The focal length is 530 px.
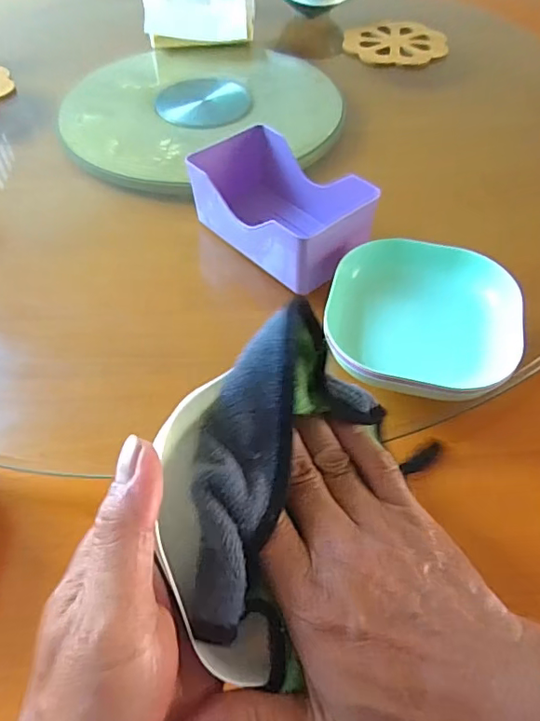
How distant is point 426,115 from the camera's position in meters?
0.621

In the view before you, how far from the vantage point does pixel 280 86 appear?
2.168ft

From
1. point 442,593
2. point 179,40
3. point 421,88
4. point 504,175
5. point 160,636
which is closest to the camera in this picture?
point 160,636

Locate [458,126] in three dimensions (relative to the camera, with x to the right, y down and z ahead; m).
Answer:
(0.214, -0.266, 0.602)

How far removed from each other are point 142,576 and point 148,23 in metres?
0.723

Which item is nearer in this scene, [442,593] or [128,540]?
[128,540]

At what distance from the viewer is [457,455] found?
0.384m

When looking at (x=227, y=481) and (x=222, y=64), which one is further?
(x=222, y=64)

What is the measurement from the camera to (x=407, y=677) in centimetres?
20.8

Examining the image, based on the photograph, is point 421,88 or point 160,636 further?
point 421,88

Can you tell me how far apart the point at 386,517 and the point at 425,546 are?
0.021 metres

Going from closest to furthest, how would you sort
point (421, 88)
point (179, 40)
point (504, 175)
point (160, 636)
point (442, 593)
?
point (160, 636)
point (442, 593)
point (504, 175)
point (421, 88)
point (179, 40)

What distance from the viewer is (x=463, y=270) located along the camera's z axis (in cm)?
39.8

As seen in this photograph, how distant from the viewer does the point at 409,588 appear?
0.733ft

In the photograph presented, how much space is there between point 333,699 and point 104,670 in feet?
0.303

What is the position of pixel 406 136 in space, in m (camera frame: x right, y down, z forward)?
(0.159, -0.262, 0.620)

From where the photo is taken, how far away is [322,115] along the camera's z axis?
0.602m

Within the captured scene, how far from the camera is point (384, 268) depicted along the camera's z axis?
405mm

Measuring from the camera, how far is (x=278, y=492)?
238 mm

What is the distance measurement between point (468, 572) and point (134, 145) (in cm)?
53.4

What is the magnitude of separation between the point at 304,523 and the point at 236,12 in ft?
2.285

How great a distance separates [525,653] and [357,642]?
0.222 feet

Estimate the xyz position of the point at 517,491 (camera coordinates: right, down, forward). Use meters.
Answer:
(0.171, 0.091, 0.368)
